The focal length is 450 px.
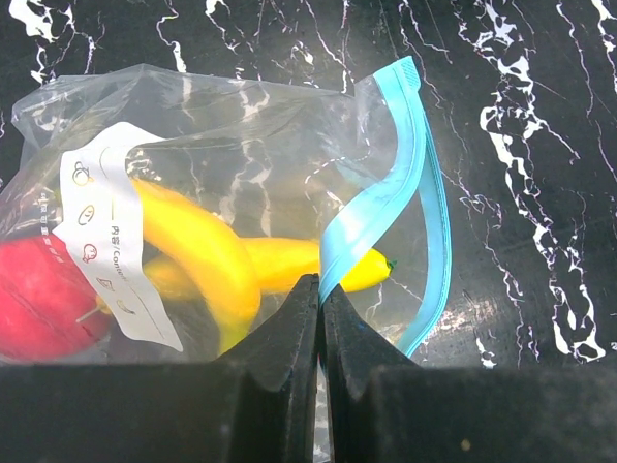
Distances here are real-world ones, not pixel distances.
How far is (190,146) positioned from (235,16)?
10.3 centimetres

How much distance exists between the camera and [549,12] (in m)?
0.37

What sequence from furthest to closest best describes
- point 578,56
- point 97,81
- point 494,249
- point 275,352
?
point 578,56, point 494,249, point 97,81, point 275,352

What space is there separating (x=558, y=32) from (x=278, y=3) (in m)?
0.23

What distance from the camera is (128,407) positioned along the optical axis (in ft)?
0.10

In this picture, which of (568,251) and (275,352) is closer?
(275,352)

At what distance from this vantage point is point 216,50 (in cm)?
33.0

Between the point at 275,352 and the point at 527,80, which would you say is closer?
the point at 275,352

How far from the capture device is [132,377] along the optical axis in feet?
0.11

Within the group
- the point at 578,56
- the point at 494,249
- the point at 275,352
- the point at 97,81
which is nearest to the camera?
the point at 275,352

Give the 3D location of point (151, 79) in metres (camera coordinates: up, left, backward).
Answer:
(0.109, 0.112, -0.324)

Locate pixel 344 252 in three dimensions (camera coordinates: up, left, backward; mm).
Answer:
(-6, -11, -133)

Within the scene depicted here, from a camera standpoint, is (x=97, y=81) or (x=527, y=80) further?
(x=527, y=80)

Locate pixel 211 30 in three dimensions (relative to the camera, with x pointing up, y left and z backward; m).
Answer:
(0.148, 0.071, -0.331)

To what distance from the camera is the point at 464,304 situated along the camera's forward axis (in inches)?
13.03

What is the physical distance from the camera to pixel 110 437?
1.20 inches

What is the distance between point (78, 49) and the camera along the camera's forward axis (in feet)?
1.05

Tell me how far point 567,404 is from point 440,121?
1.114 ft

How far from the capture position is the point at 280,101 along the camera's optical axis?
0.35 meters

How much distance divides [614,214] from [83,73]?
42.1 cm

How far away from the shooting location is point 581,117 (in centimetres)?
35.9

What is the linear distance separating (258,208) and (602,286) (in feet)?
0.92

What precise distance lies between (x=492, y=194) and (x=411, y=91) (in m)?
0.20
